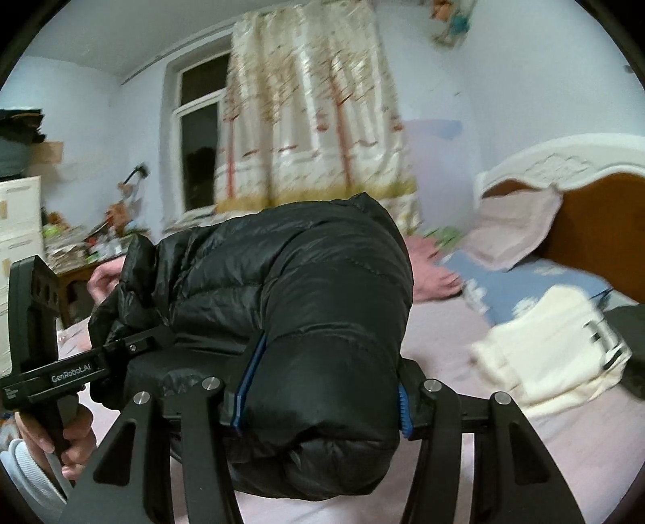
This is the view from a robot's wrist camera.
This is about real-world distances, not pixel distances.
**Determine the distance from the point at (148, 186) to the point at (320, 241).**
210.6 centimetres

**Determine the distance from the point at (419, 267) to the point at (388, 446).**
73.0 centimetres

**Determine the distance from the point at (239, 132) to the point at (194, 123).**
75.1 centimetres

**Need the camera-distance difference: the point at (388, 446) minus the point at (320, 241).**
-8.2 centimetres

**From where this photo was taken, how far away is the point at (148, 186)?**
156.4 centimetres

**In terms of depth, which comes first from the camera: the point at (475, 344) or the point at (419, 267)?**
the point at (475, 344)

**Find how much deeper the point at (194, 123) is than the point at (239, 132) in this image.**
31.8 centimetres

